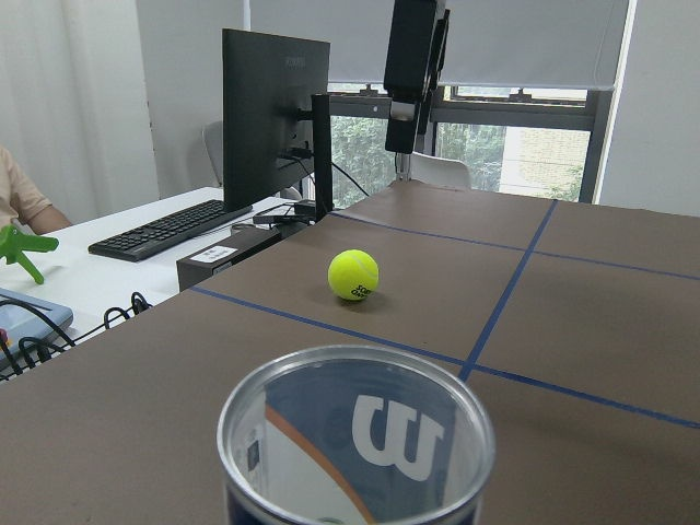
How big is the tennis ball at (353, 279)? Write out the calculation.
Physical span ≈ 6.7 cm
Edge pixels: (353, 249), (353, 300)
Span in the image = 300 - 249 = 51 px
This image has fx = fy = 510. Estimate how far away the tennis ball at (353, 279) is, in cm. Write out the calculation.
Distance = focal length · physical span / span in the image = 510 · 6.7 / 51 = 67.0 cm
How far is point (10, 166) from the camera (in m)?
1.54
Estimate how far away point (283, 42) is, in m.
1.02
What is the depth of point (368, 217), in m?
1.05
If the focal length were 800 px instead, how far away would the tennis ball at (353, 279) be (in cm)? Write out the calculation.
Distance = focal length · physical span / span in the image = 800 · 6.7 / 51 = 105.1 cm
